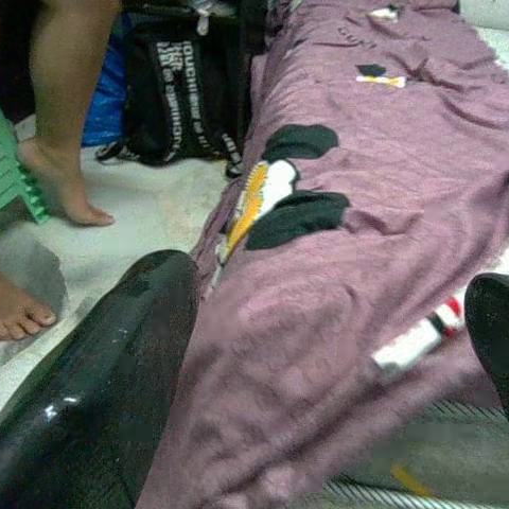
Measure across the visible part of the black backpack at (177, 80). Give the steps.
Real size ~ 36.6 cm
Endpoints: (168, 163), (184, 21)
Size in the image = sqrt((184 - 168)**2 + (163 - 21)**2) = 143 px
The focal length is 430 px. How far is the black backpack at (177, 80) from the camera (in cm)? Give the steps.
Depth = focal length * real size / size in the image = 430 * 36.6 / 143 = 110.1 cm
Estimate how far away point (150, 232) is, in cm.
101.0
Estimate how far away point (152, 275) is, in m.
0.083
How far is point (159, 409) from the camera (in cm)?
8.0
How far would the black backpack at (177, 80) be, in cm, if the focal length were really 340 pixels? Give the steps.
Depth = focal length * real size / size in the image = 340 * 36.6 / 143 = 87.0 cm
